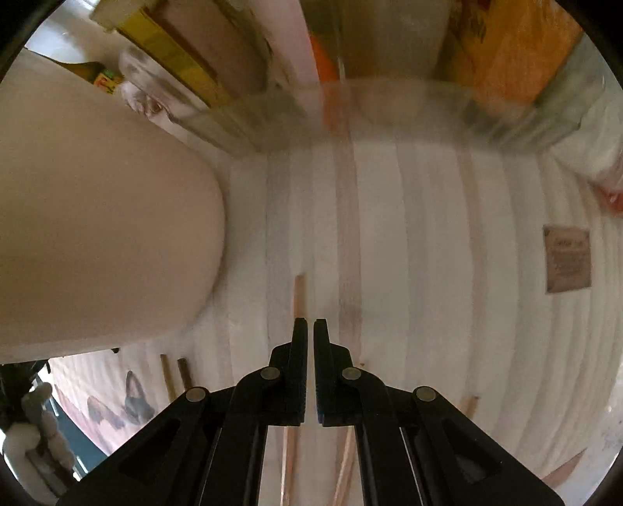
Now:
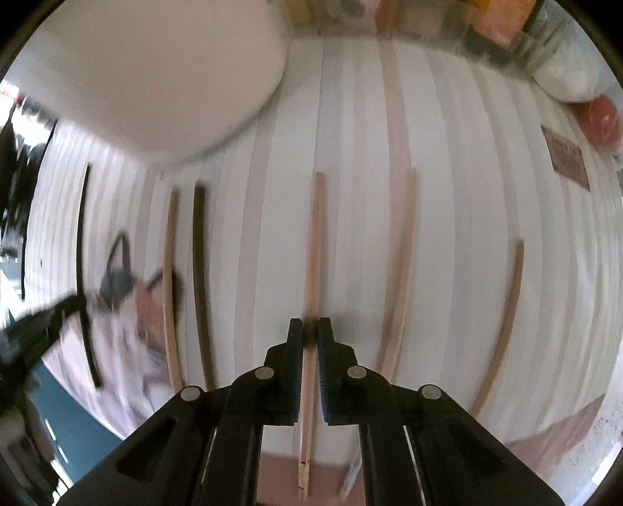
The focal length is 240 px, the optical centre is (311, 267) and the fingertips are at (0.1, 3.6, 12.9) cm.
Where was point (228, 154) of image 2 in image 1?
[196, 330]
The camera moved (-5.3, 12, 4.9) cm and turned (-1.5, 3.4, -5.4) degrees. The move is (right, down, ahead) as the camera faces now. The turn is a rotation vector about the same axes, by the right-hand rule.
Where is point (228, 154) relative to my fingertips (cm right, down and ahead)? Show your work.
Match in image 1: (196, 330)
Lens distortion: too large to triangulate
Depth: about 13.4 cm
Right of the camera: about -5.3 cm
Down from the camera: about -7.2 cm
From the fingertips = (right, down, depth) - fingertips = (-5.3, -7.2, 13.4) - (0.1, 3.6, 12.9) = (-5.4, -10.8, 0.5) cm
If I closed now, would that point be between the fingertips? no
